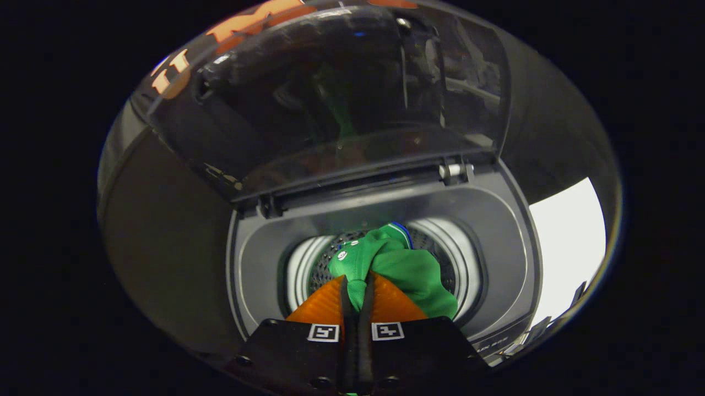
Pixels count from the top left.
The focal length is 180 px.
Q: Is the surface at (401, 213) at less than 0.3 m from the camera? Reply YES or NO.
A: YES
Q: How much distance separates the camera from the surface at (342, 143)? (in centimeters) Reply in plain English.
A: The camera sees the surface at (342, 143) at a depth of 17.0 cm.
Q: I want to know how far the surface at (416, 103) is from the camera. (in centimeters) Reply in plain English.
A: Relative to the camera, the surface at (416, 103) sits at a depth of 13.3 cm.
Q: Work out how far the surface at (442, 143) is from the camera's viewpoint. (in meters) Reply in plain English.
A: Seen from the camera, the surface at (442, 143) lies at a depth of 0.172 m.
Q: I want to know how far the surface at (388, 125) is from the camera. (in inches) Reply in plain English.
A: Seen from the camera, the surface at (388, 125) lies at a depth of 6.1 in.
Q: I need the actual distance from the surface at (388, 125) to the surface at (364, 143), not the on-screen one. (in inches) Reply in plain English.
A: The distance of the surface at (388, 125) from the surface at (364, 143) is about 1.3 in.
